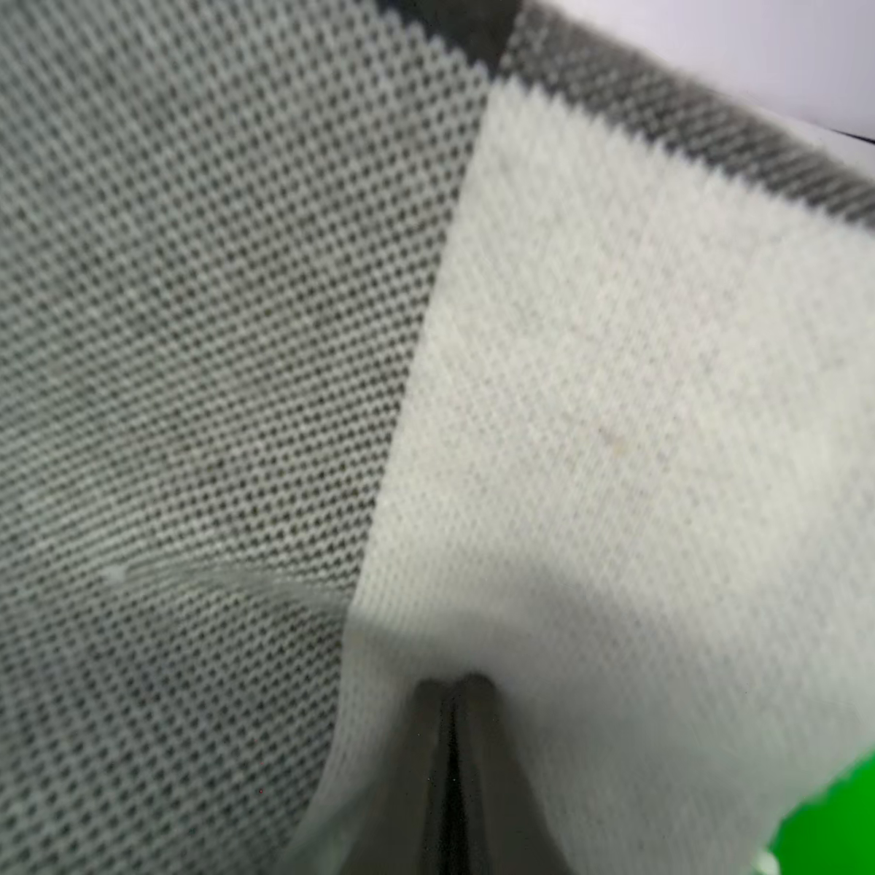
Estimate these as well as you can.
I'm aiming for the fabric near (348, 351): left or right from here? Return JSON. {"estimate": "left"}
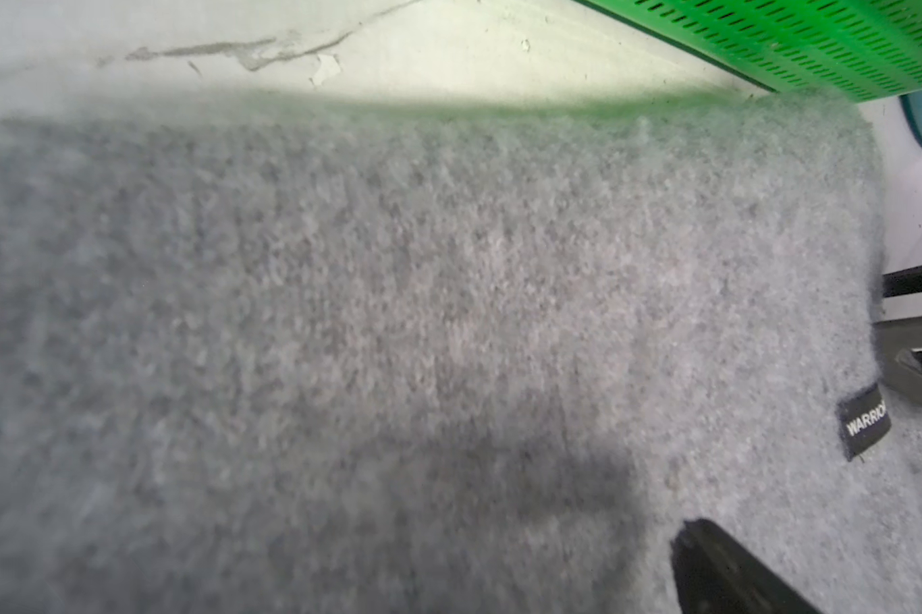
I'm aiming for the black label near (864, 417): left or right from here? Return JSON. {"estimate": "right"}
